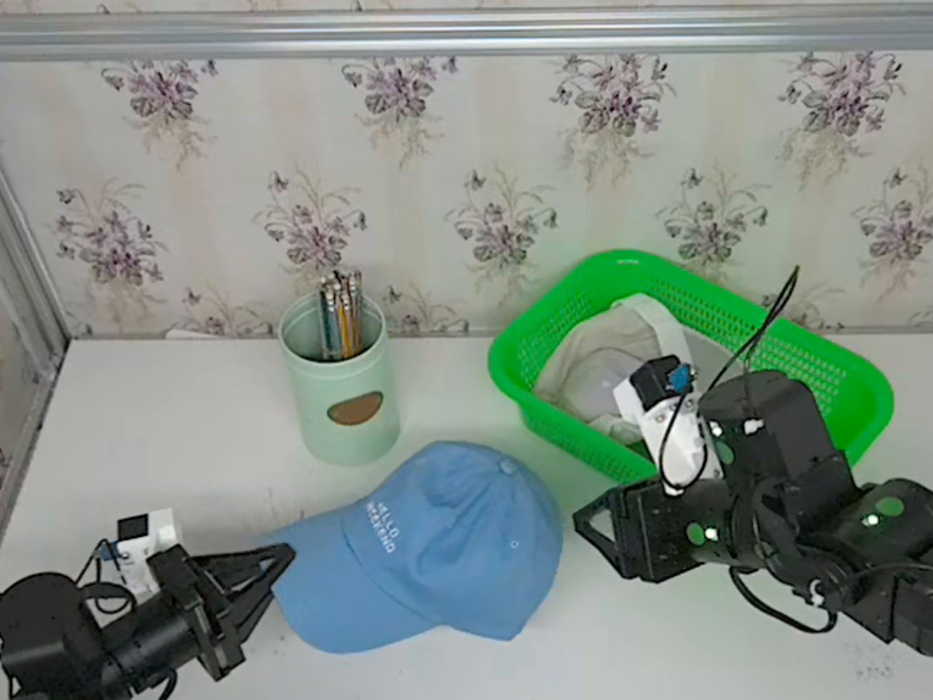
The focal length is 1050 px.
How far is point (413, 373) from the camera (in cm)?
123.6
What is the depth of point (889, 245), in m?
1.197
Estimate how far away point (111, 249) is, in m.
1.173
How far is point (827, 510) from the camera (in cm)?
62.6
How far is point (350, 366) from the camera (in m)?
0.994
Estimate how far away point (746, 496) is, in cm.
63.6
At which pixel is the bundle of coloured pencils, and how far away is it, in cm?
(340, 297), 102.5 cm
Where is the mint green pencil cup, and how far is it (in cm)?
(352, 409), 103.4 cm
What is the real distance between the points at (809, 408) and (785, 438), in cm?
2.6
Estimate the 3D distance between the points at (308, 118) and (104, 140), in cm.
21.3
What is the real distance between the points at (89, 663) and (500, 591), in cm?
31.2
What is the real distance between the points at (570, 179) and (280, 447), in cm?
41.7
